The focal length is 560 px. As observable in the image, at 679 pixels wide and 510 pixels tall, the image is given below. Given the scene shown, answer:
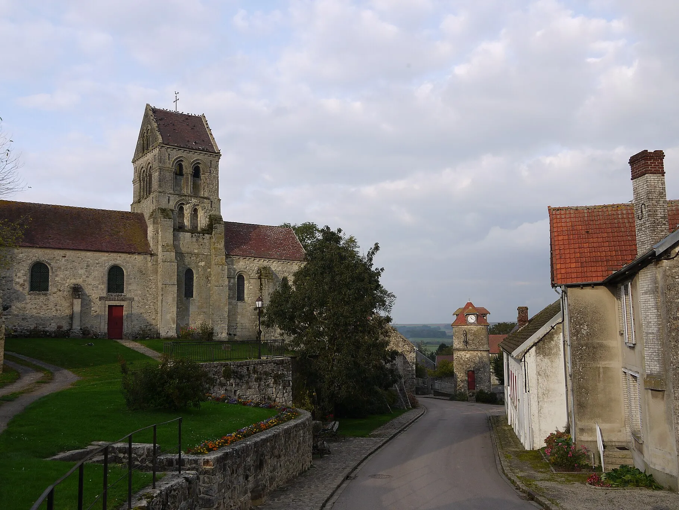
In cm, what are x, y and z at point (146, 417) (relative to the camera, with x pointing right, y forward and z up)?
(-494, 1434, -417)

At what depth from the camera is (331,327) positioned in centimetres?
2600

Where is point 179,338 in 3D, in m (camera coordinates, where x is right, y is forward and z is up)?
(-11.10, 38.73, -5.76)

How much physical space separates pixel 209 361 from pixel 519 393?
12.6 meters

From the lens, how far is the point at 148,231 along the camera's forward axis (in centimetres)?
4102

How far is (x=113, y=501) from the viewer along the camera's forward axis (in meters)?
7.82

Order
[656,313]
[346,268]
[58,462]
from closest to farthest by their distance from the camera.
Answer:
[58,462] < [656,313] < [346,268]

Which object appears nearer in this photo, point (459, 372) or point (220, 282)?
point (220, 282)

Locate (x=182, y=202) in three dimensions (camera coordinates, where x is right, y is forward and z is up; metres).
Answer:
(-12.04, 43.04, 3.99)

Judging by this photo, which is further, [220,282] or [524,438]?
[220,282]

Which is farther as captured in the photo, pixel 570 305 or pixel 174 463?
pixel 570 305

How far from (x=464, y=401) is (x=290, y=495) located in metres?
37.3

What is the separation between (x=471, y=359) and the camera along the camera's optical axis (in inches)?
1958

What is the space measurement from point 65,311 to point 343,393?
66.3 ft

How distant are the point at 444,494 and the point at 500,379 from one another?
156ft

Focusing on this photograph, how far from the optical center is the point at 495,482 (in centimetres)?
1591

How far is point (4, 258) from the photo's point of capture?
105 feet

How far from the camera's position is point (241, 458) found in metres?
12.4

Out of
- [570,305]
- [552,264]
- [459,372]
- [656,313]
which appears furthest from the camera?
[459,372]

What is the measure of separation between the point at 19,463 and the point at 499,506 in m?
10.2

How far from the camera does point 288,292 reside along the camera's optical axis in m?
28.3

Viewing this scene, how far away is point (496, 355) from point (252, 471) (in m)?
57.0

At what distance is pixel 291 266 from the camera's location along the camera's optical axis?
4578 cm
